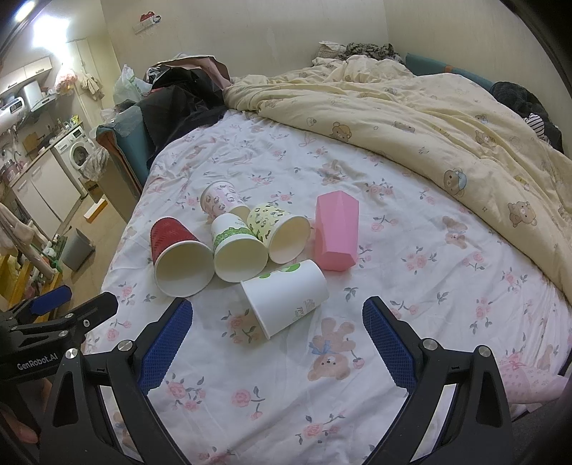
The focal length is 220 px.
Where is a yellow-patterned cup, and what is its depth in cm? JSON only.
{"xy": [285, 233], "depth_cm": 27.7}
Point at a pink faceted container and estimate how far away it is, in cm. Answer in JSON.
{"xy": [336, 209], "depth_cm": 28.5}
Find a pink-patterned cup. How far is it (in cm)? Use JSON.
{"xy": [219, 199], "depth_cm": 33.3}
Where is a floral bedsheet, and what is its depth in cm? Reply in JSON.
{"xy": [237, 396], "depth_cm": 19.2}
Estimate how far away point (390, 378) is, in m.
0.17
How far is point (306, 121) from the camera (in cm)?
52.7
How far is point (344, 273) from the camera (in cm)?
27.6
